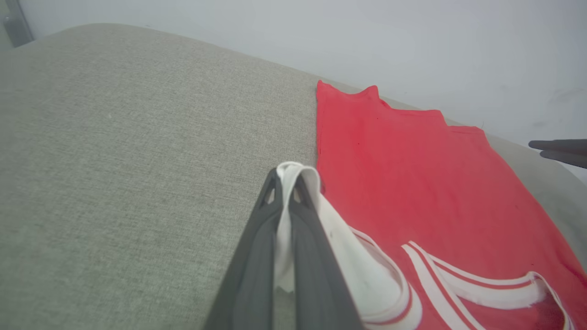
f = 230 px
> Looking at this photo, what's the depth of point x=479, y=123?
Options: 653 mm | 1189 mm
653 mm
> Estimate the distance between the camera and point x=207, y=206.
Options: 302 mm | 171 mm
171 mm
> Depth estimate for point x=231, y=37, please.
Options: 1769 mm | 541 mm | 978 mm
541 mm
> Verify: point x=90, y=199 has smaller depth from the camera than point x=170, y=150.
Options: Yes | No
Yes
> Say the depth of point x=351, y=33.
Options: 1028 mm | 520 mm
520 mm
